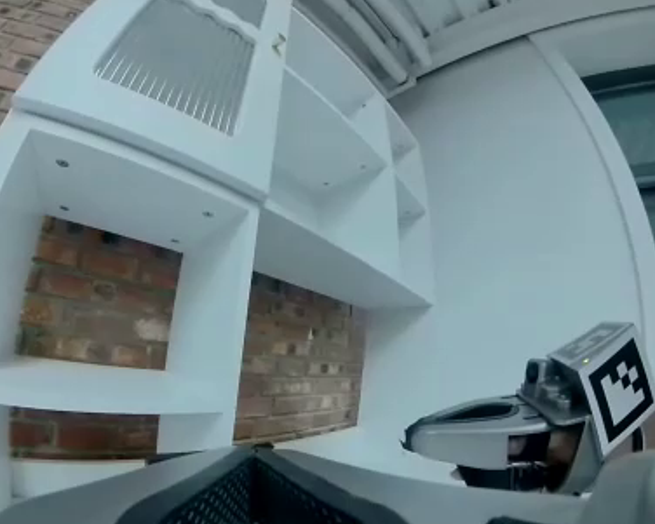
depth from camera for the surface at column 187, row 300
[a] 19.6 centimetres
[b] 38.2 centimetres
b
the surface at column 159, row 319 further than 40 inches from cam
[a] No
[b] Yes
a
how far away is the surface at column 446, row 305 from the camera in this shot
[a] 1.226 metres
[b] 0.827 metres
b
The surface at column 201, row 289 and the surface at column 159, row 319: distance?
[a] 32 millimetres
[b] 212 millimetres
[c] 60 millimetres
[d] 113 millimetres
b
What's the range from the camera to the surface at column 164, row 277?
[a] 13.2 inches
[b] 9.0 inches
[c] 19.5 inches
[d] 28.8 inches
c
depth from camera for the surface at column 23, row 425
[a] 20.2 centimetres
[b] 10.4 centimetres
a
